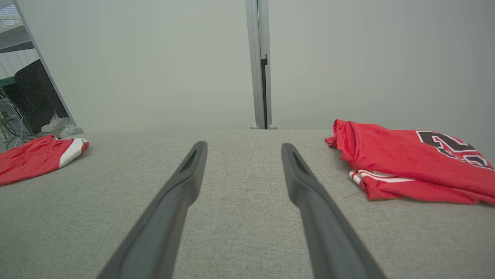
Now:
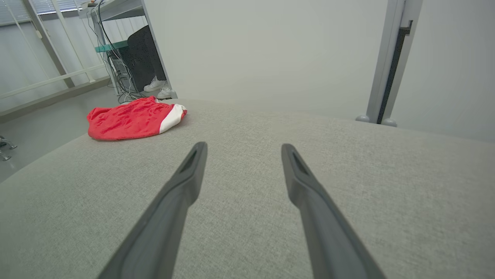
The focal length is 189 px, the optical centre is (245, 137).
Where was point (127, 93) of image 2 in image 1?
[18, 138]
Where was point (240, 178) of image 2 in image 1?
[135, 185]
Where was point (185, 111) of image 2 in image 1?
[86, 143]
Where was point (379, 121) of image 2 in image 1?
[266, 127]
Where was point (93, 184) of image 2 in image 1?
out of view
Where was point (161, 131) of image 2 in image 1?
[60, 165]
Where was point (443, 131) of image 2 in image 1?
[306, 127]
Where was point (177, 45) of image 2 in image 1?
[77, 80]
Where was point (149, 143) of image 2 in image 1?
[48, 178]
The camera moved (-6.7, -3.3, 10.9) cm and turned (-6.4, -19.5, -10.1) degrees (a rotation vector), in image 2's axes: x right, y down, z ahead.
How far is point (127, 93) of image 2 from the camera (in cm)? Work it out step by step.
Match in image 1: (18, 138)
Lens distortion: too large to triangulate
Estimated depth ~ 194.8 cm
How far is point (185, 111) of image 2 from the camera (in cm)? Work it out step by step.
Match in image 1: (86, 143)
Lens distortion: small
With the camera's turn undone = (86, 143) rotated by (6.4, 19.5, 10.1) degrees = (176, 105)
Disparity in x = 176 - 185 = -9 px, too small to triangulate
Estimated depth ~ 42.9 cm
